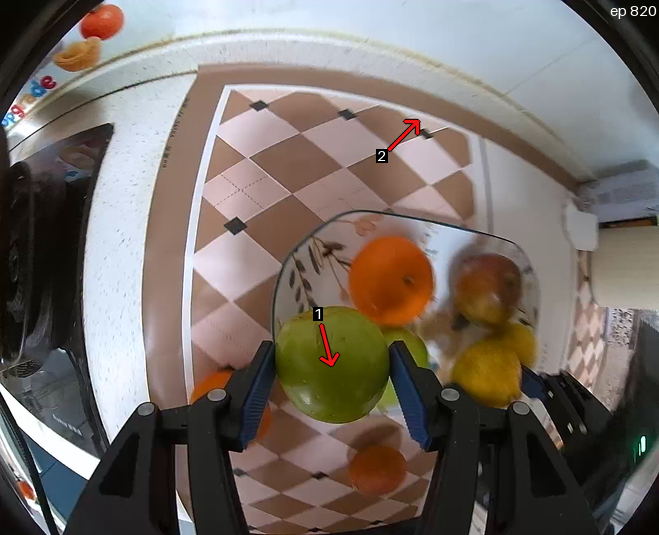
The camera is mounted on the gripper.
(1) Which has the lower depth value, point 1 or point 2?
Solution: Point 1
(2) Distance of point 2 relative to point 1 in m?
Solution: Roughly 0.247 m
